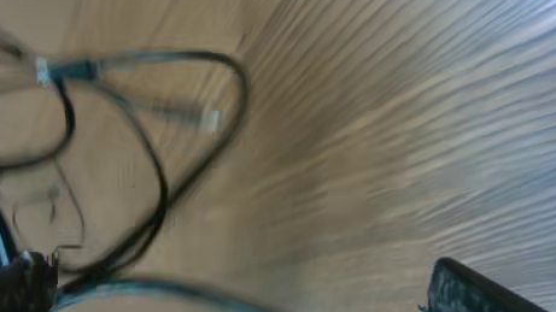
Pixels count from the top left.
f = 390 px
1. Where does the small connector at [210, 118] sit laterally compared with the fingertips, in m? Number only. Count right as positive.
-0.041
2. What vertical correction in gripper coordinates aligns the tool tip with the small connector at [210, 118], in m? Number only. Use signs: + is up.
-0.086
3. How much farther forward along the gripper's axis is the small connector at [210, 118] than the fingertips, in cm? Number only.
30.8
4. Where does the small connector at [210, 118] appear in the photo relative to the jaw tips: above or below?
above
